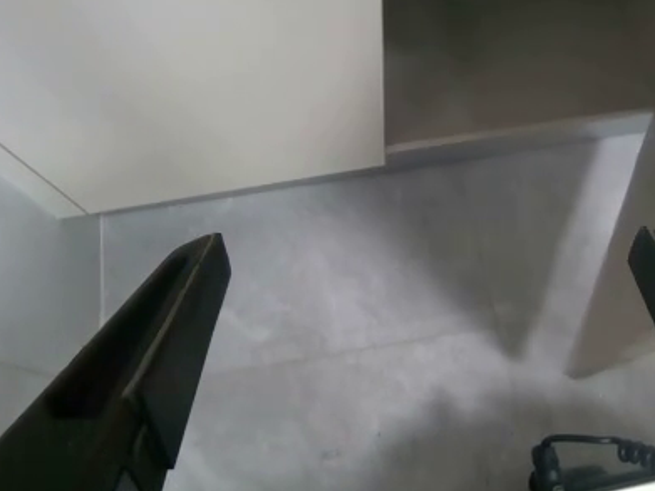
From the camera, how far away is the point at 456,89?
0.730 meters

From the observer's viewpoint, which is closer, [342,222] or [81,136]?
[81,136]

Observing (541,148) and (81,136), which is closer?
(81,136)

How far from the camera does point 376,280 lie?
0.776m

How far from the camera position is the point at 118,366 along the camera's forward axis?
9.3cm

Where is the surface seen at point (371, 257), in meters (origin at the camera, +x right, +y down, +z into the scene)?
(0.063, 0.017, 0.789)

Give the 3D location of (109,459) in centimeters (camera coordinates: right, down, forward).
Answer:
(-3.1, 3.0, 8.0)

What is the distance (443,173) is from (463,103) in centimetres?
13.0

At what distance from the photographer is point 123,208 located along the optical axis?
2.483 ft

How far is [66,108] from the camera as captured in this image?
551mm

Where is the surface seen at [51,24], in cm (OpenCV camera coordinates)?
(-21.1, -17.0, 45.6)

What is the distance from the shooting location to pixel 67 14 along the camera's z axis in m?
0.449

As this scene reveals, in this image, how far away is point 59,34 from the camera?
1.534 feet

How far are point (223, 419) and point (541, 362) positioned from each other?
0.430 metres

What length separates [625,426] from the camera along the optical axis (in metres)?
0.673

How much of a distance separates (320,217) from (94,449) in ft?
2.433

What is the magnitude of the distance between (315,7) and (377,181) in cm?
38.2

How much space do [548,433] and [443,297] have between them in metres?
0.228

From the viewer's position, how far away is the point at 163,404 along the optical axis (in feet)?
0.317

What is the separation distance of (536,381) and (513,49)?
0.455 metres
